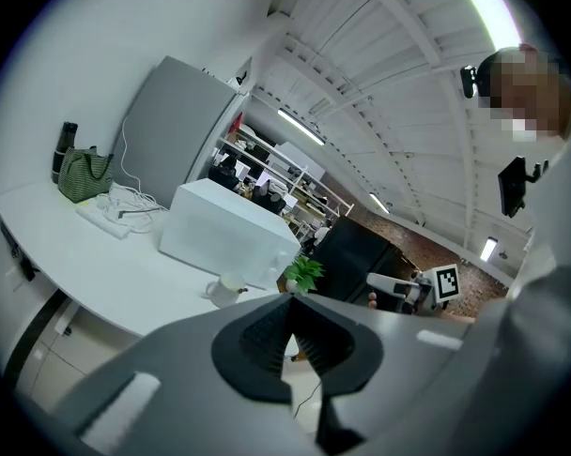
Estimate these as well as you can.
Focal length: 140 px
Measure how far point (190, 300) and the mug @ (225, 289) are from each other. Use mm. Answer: 114mm
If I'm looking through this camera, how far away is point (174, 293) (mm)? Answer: 320mm
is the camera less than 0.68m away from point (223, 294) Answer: yes
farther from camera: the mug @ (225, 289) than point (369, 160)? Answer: no
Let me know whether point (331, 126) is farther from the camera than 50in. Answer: yes
